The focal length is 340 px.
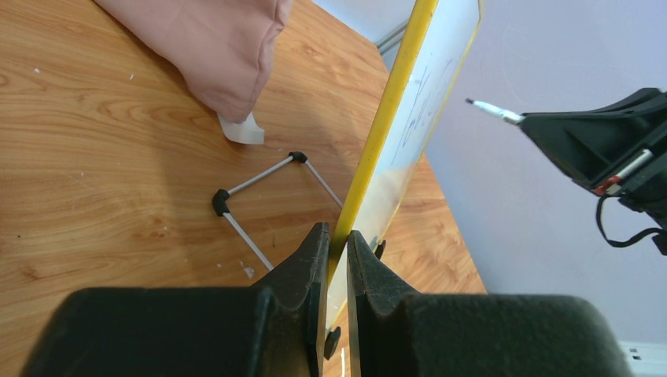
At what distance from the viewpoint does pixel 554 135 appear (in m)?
0.296

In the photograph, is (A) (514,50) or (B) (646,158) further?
(A) (514,50)

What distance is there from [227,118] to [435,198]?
0.544 meters

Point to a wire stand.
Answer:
[261,176]

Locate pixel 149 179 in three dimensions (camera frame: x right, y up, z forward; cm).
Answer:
(-14.6, 1.0, 25.9)

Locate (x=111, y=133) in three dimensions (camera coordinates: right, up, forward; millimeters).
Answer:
(-170, 43, 250)

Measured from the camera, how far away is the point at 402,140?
6.10 inches

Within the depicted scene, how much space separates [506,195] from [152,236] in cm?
76.9

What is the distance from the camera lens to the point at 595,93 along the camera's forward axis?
0.707m

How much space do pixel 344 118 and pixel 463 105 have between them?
1.400 ft

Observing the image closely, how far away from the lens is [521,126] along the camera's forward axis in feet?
0.988

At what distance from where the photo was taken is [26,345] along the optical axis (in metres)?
0.170

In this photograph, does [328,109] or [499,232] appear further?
[499,232]

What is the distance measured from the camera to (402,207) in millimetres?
598

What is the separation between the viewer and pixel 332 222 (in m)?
0.419

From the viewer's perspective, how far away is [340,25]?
743 millimetres

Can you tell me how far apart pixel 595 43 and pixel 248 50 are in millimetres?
764

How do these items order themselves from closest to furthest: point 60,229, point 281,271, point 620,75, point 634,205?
point 281,271 < point 60,229 < point 634,205 < point 620,75
